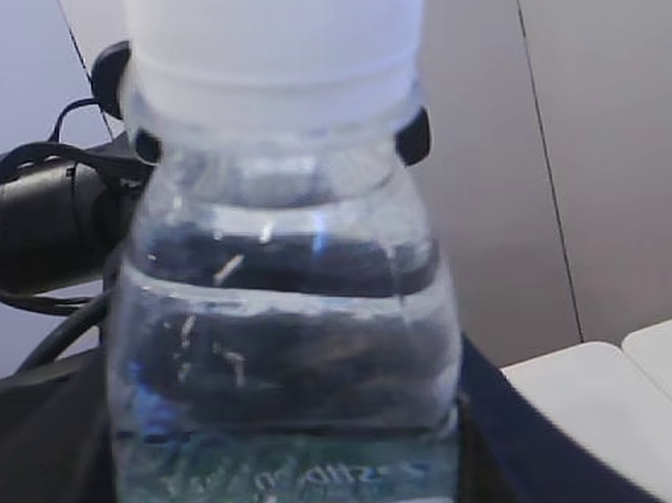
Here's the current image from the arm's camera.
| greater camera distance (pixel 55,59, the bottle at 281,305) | Pixel 55,59 |
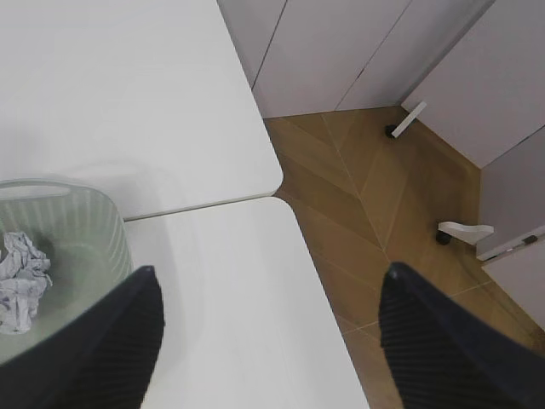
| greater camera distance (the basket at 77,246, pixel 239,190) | Pixel 239,190 |
